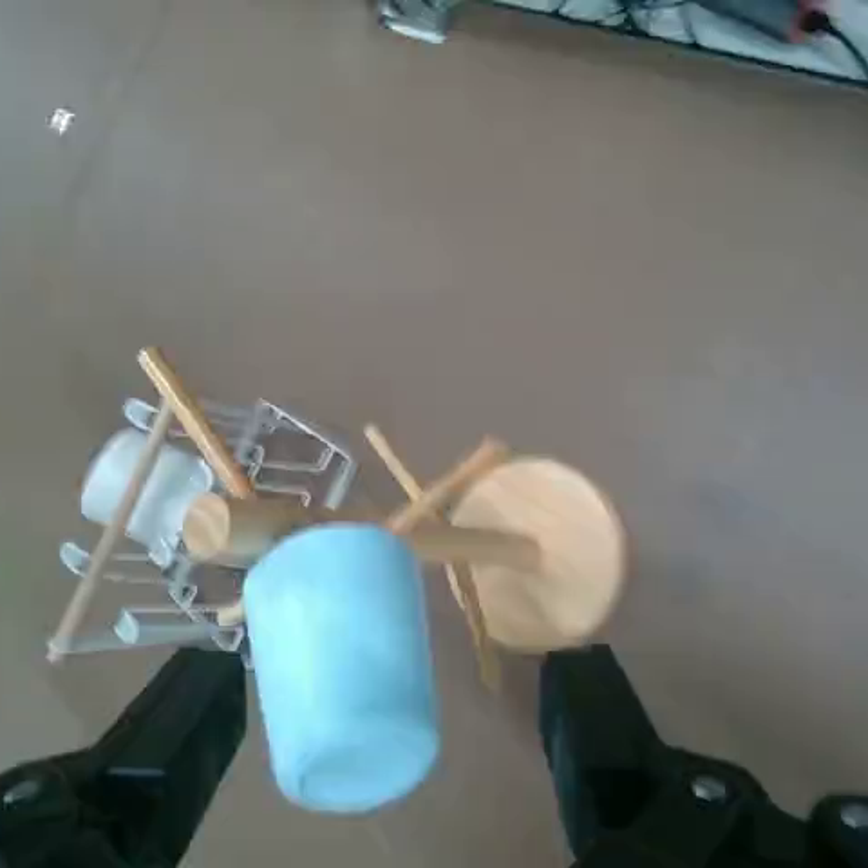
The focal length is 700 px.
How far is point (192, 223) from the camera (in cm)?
81.9
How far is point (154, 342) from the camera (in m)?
0.819
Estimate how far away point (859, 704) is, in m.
0.440
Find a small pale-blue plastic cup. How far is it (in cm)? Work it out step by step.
Location: (337, 622)
Endpoints: (325, 527), (359, 810)
Span in pixels = √((359 - 325)² + (810 - 527)²) = 285 px
Physical span ≈ 10.5 cm
Distance from the camera = focal length · physical span / span in pixels = 700 · 10.5 / 285 = 25.8 cm
